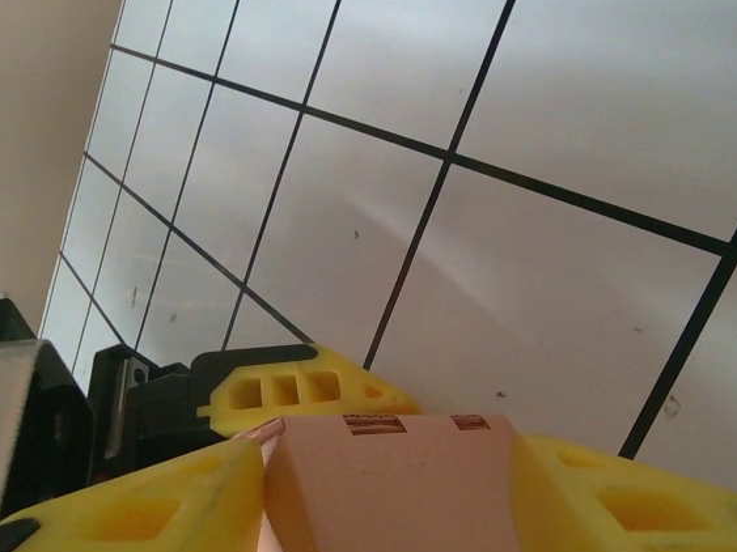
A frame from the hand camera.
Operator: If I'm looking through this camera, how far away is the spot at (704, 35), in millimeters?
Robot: 141 mm.
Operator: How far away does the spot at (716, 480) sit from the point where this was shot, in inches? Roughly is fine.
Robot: 5 in.
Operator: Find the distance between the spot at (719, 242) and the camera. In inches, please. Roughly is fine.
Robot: 5 in.
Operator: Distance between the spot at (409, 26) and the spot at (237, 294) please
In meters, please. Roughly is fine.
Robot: 0.16 m.
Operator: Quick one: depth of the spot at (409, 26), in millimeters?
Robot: 218 mm.
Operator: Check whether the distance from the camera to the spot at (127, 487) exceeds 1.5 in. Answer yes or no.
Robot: Yes.
